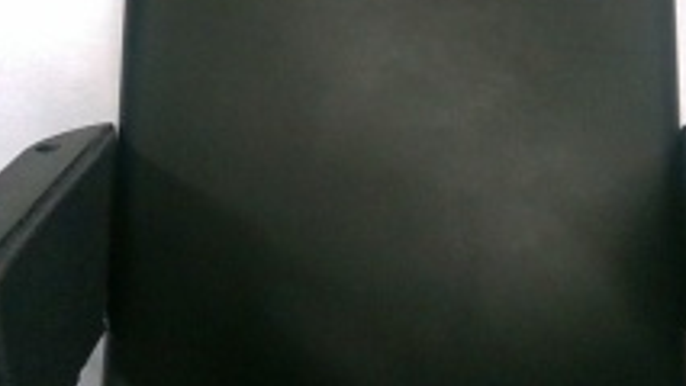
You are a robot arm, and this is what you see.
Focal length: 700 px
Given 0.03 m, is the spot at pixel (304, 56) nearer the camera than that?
No

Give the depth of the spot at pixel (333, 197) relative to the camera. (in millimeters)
~81 mm

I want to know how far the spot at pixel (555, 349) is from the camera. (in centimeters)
~8.1 cm

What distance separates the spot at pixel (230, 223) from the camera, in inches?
~3.2 in

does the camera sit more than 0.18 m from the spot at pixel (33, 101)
No

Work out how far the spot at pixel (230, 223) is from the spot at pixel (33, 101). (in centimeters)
~5.6 cm

